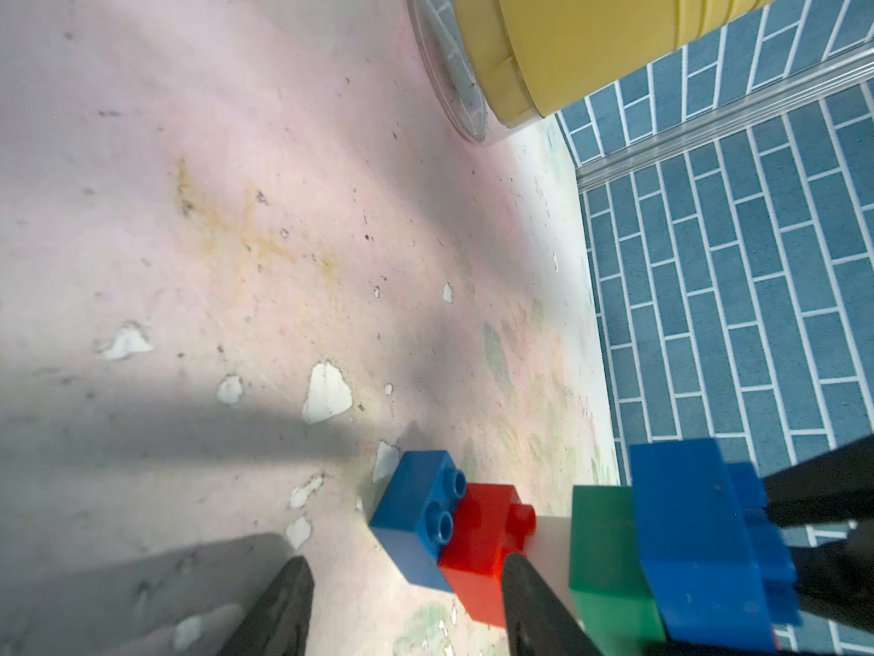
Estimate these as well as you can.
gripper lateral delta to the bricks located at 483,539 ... right: 2.4 cm
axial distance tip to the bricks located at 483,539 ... 1.5 cm
